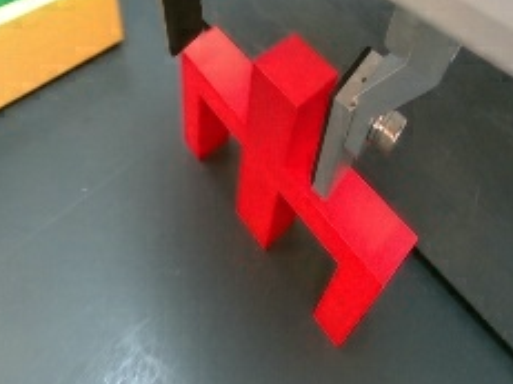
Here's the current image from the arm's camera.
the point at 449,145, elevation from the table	48 mm
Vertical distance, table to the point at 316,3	57 mm
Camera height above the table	207 mm
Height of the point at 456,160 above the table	45 mm
